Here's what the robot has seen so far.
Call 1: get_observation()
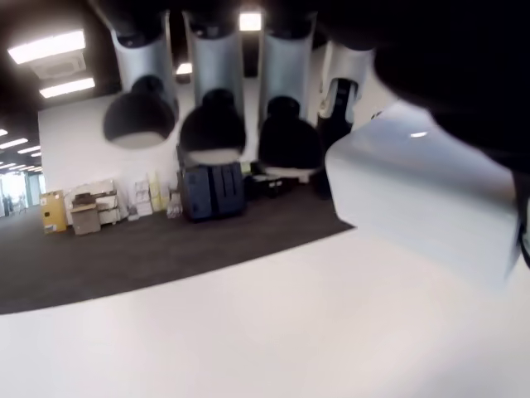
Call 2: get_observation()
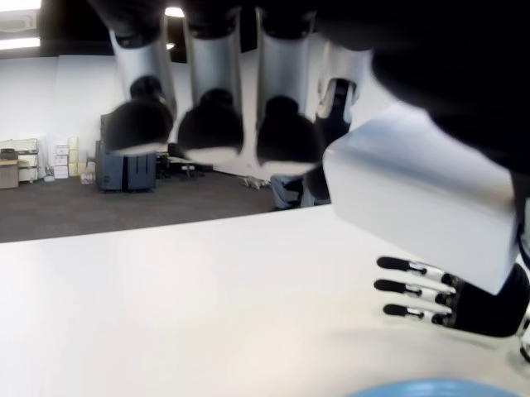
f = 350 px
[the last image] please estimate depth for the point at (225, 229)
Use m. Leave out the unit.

0.65

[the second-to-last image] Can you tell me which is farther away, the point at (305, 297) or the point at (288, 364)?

point at (305, 297)

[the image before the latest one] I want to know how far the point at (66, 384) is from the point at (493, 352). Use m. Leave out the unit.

0.35

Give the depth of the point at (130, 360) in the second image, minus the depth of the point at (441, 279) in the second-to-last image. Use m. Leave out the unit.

-0.11

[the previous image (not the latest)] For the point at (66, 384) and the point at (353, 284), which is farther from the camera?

point at (353, 284)

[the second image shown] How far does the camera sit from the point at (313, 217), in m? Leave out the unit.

0.80

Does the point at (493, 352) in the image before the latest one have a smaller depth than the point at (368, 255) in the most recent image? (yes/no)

Yes.

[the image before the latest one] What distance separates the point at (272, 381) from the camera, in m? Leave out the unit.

0.23

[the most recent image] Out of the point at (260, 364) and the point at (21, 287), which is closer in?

point at (260, 364)

